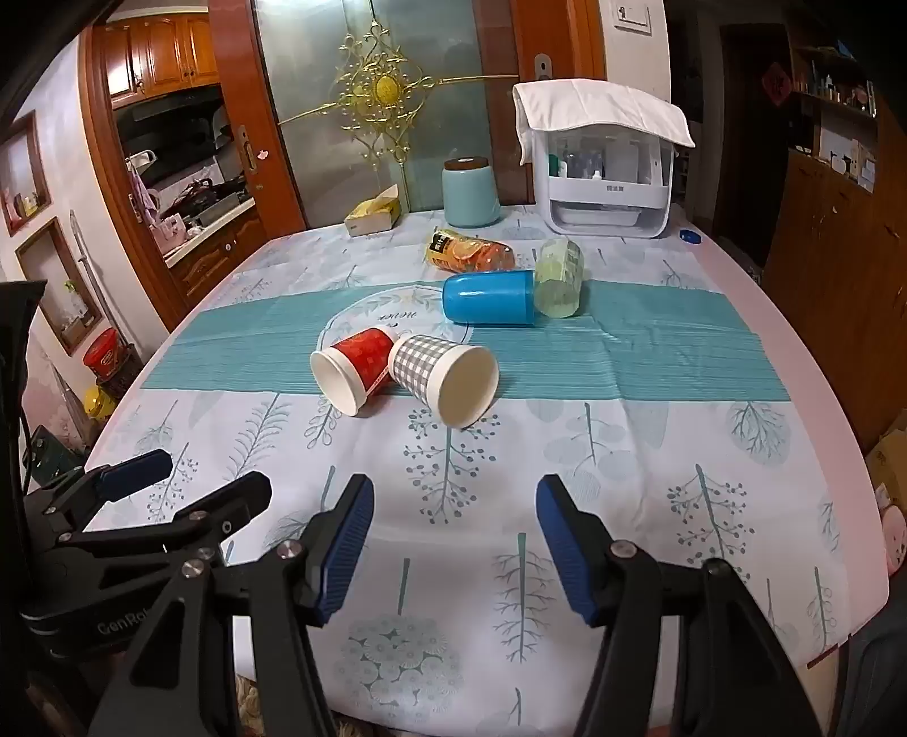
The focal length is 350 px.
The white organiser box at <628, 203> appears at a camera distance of 19.3 in.
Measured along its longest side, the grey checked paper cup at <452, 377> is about 3.9 in.
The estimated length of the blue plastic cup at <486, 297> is 3.9 in.
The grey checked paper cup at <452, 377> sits 10.8 in from the camera.
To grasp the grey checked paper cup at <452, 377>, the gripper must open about 2.4 in.
